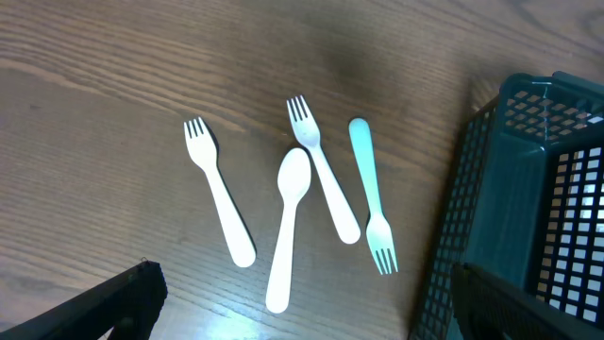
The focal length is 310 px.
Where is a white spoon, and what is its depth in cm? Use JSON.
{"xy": [294, 171], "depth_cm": 31.1}
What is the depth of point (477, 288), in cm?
8.0
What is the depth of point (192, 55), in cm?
33.1
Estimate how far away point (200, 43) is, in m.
0.334
